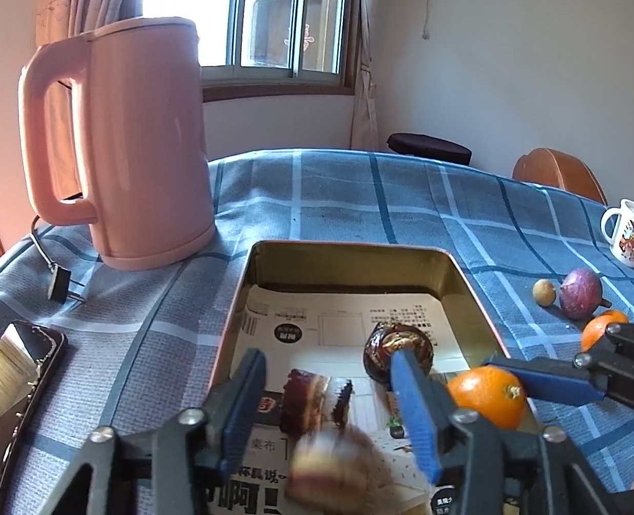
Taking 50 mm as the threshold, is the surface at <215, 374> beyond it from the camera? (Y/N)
Y
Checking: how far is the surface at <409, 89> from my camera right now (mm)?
Estimated at 2202 mm.
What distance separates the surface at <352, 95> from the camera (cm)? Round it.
Roughly 215 cm.
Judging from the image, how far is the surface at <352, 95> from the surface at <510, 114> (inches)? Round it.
Straight line: 49 in.
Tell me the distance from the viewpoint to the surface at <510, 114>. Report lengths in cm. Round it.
190 cm from the camera.
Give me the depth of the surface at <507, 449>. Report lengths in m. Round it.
Estimated at 0.06 m.
